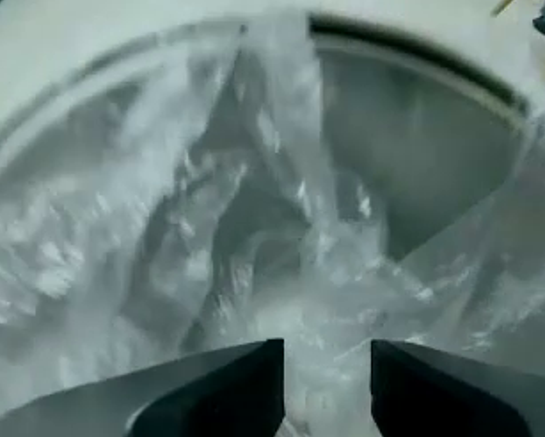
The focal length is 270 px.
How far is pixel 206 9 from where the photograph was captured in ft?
1.736

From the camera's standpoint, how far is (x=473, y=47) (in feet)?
2.054

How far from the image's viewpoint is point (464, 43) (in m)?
0.628

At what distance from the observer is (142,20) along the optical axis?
503 millimetres

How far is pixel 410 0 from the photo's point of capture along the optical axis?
2.238 ft

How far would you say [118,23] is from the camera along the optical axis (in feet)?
1.627

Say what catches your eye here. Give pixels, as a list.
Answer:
- trash bag (196, 214)

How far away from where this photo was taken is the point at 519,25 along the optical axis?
28.33 inches

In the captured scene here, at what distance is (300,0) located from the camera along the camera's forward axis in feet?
1.898
